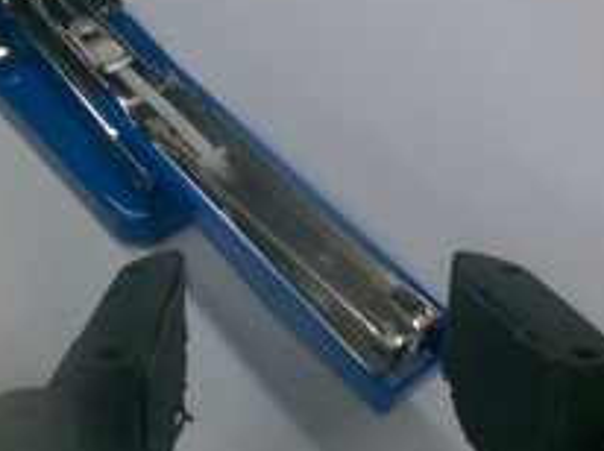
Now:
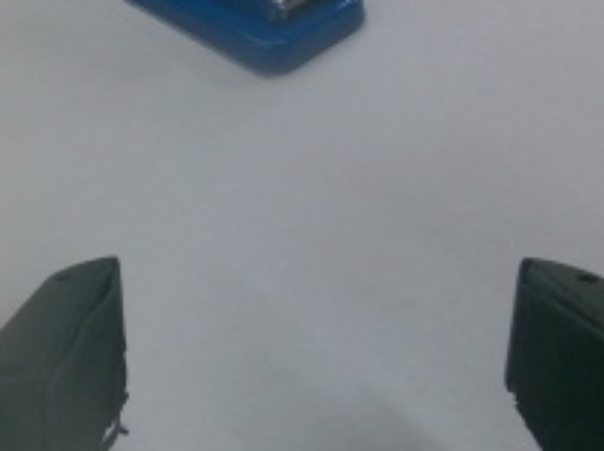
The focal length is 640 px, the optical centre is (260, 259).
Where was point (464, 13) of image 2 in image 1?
[371, 179]
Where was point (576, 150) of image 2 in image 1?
hidden
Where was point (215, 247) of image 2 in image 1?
out of view
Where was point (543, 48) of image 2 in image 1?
[446, 240]
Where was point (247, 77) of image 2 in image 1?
[113, 243]
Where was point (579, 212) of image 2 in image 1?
out of view
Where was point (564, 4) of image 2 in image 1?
[482, 180]
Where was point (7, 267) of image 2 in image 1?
out of view
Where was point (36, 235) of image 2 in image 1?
out of view
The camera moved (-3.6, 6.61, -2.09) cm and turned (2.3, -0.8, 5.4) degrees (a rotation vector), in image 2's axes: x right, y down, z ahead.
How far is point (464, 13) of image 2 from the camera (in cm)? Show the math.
In image 1: (371, 179)
Lens distortion: small
With the camera's turn undone = (371, 179) rotated by (-2.3, 0.8, -5.4) degrees = (373, 194)
Shift in y = 194 - 13 = 181 px
Pixels from centre = 194 - 259 = -65 px
Depth = (focal length * move down - pixels from centre * move ahead) / shift = (640 * 6.61 - (-65) * (-2.09)) / 181 = (4230.4 - 135.85) / 181 = 4094.55 / 181 = 22.6 cm
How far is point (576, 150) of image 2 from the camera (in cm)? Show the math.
In image 1: hidden, so can't triangulate
Depth by eye ≈ 18.1 cm
